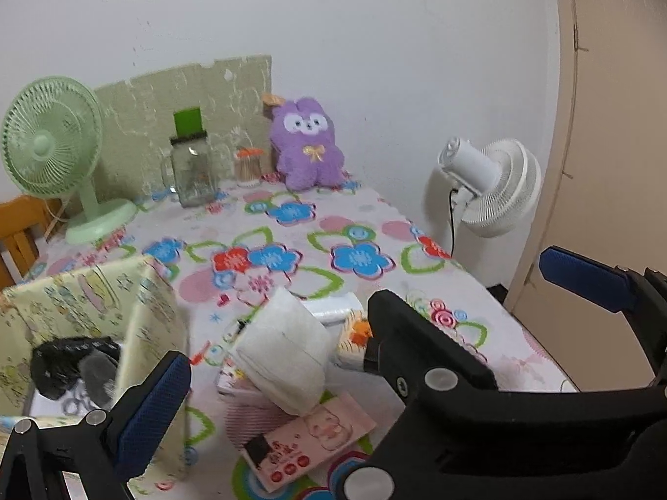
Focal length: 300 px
Does the purple plush rabbit located at <306, 141> have a width larger than 5 cm?
A) Yes B) No
=> A)
Of the two, the white soft tissue pack located at <285, 351> and the purple plush rabbit located at <306, 141>, which one is farther back?
A) the purple plush rabbit B) the white soft tissue pack
=> A)
Work out which of the pale yellow fabric box located at <79, 312> and the small orange-lidded jar located at <247, 165> is closer to the camera.
A) the pale yellow fabric box B) the small orange-lidded jar
=> A)
